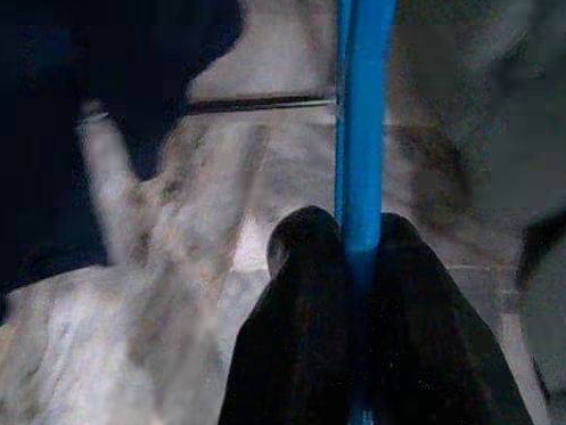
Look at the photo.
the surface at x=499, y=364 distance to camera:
2.4 in.
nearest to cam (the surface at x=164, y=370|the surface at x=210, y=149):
The surface at x=164, y=370.
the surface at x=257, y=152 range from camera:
31.8 in.
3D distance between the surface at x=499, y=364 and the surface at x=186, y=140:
31.3 in.
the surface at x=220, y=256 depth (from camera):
29.6 in.
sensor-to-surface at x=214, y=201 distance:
30.8 in.
